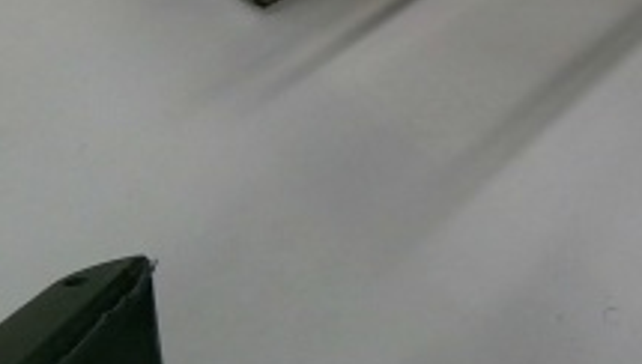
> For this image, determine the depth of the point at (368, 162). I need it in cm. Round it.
19 centimetres.
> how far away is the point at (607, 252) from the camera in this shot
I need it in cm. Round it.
16 centimetres.
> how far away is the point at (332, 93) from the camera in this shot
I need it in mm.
207 millimetres.
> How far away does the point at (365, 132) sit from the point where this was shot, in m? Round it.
0.20 metres.
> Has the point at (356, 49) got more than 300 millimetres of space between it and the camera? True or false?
False.
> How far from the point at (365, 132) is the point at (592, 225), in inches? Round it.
3 inches.
